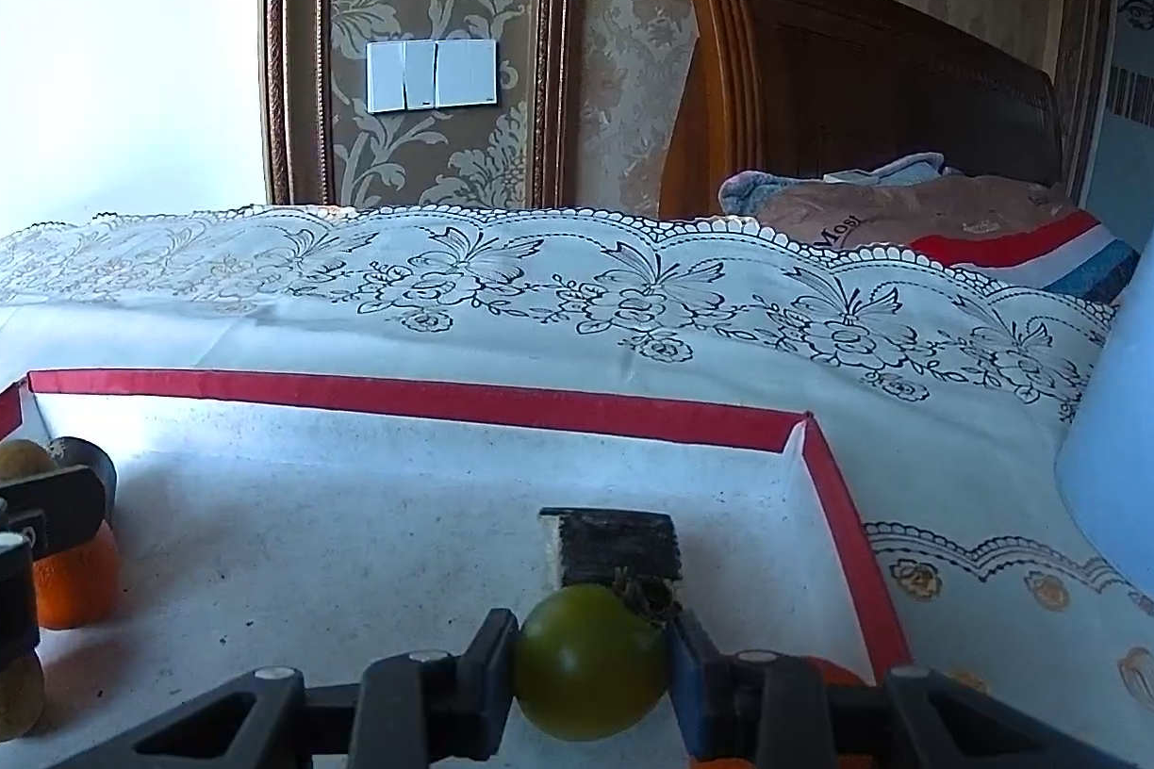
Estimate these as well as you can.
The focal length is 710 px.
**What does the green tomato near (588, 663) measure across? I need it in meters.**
0.029 m, roughly.

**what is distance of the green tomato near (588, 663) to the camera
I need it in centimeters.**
Approximately 12.2 cm.

